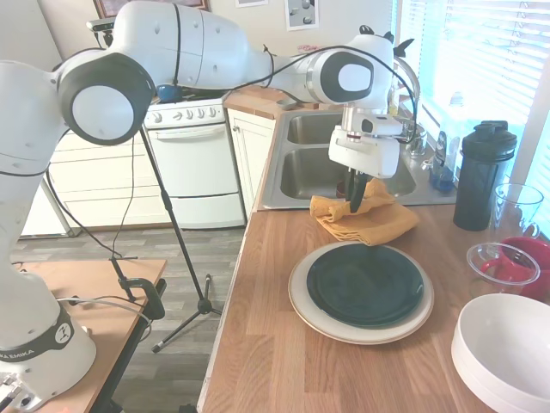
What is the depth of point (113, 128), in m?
0.420
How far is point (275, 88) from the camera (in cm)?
66.7
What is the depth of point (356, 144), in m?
0.693
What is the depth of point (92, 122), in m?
0.406
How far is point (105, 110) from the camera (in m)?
0.403
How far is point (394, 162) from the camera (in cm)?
62.0
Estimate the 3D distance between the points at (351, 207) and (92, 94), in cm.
53.1
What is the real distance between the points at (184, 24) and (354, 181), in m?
0.440
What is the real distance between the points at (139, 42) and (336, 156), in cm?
46.7
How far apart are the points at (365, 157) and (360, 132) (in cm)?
5.1
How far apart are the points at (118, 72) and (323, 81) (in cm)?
33.0
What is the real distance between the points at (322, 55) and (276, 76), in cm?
10.0
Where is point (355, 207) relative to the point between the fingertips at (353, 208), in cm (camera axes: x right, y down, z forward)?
0.2, -0.2, -0.9
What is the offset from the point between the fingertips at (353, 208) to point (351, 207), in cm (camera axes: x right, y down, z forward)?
-0.7, -0.2, -1.3
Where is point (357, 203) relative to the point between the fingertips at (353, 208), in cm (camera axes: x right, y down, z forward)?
0.4, -1.1, -1.4
